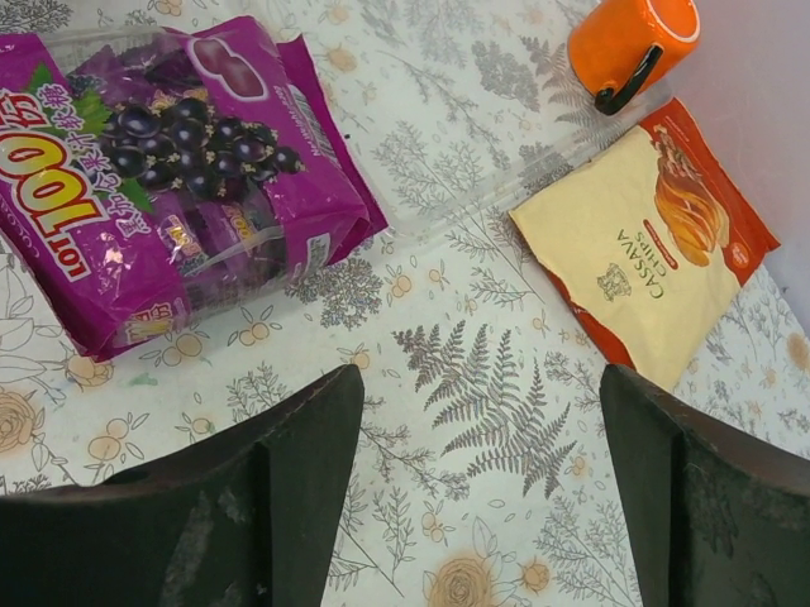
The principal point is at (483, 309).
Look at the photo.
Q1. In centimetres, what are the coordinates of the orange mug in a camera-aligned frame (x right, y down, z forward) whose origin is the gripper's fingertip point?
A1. [12.6, -24.5, 30.6]

